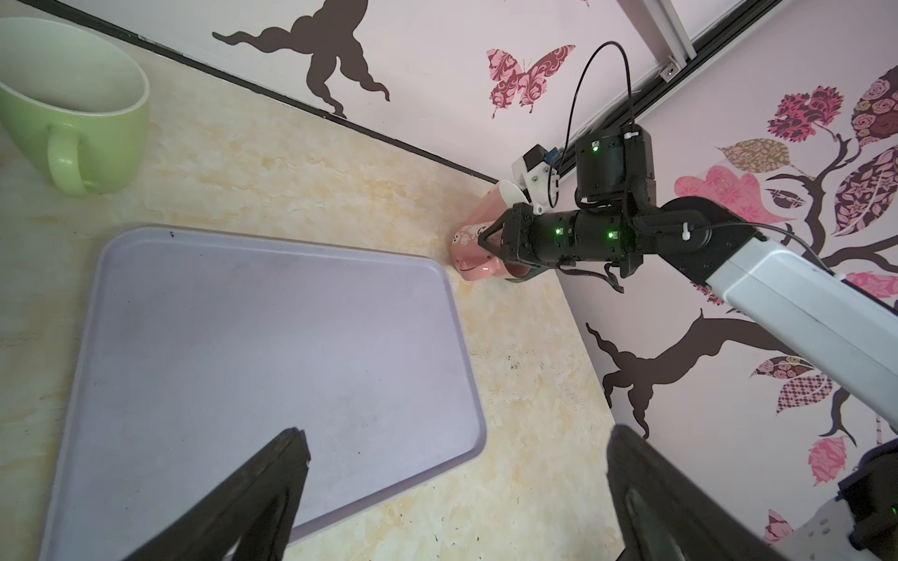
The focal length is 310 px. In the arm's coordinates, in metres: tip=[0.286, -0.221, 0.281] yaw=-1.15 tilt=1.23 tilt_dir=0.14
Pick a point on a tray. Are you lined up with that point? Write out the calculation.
Tray: pixel (272, 339)
Where the gripper would land if it went straight down: (260, 500)
Error right in the picture ~ -0.032 m, after correcting for the viewing angle (in raw pixels, the point is right of the landing spot)
Error up in the picture ~ 0.125 m
Picture right, in the arm's axes = (cos(yaw), sin(yaw)) = (cos(-1.15), sin(-1.15)) = (0.408, -0.913)
Picture up, in the arm's axes = (-sin(yaw), cos(yaw)) = (0.913, 0.408)
Move = error right * picture right + error up * picture up = -0.032 * (0.408, -0.913) + 0.125 * (0.913, 0.408) = (0.101, 0.080) m
Target = tip + move = (0.286, -0.221) + (0.101, 0.080) = (0.387, -0.141) m
Length of the move = sqrt(0.101**2 + 0.080**2) = 0.129 m
Lined up (within 0.02 m)? 0.129 >= 0.02, so no
